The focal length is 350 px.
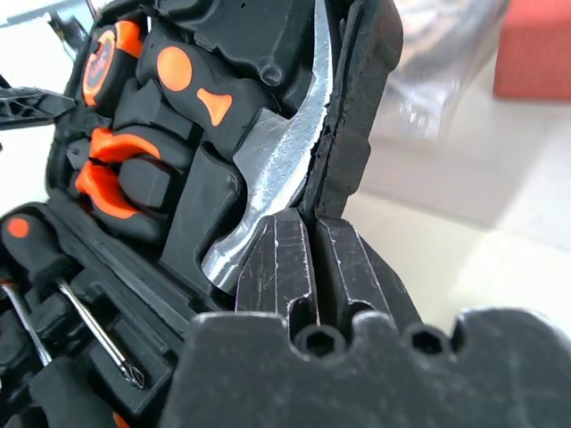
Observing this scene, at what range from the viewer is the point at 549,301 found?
13.9 centimetres

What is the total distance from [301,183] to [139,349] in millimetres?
101

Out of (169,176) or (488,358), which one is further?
(169,176)

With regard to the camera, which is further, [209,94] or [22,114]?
[22,114]

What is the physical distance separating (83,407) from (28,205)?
0.161 meters

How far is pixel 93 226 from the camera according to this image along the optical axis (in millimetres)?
194

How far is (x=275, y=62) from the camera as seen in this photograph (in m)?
0.118

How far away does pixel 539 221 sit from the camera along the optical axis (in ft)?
0.533

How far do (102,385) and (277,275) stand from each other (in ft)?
0.391

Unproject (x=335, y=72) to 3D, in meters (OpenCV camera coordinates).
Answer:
(0.015, -0.040, 0.101)

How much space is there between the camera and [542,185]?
17.5 cm

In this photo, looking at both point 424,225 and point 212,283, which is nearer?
point 212,283

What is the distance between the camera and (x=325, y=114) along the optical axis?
3.97 inches

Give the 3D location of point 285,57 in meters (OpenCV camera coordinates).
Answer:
(0.001, -0.051, 0.118)

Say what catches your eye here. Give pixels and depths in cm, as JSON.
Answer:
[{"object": "hammer", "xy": [268, 168], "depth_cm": 11.2}]

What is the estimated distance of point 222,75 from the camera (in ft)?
0.439

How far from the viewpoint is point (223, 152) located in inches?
5.12
